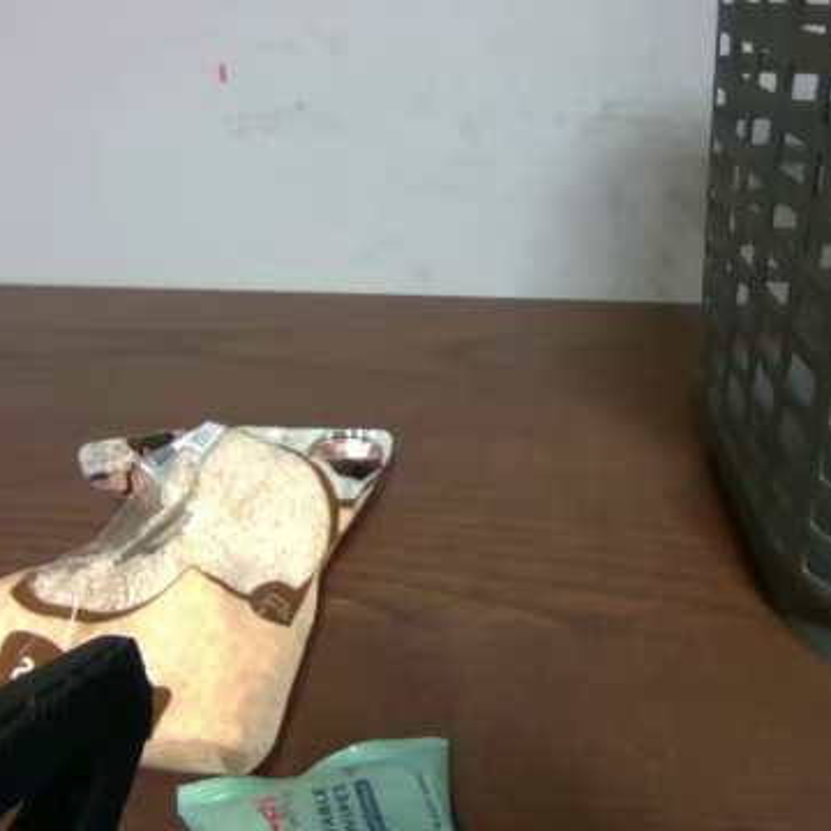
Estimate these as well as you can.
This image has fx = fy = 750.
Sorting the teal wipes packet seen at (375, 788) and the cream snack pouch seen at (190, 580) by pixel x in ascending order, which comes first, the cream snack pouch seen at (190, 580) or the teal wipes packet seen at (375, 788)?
The cream snack pouch
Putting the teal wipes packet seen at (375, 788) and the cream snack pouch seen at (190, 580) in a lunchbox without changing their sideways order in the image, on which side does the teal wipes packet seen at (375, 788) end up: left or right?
Right
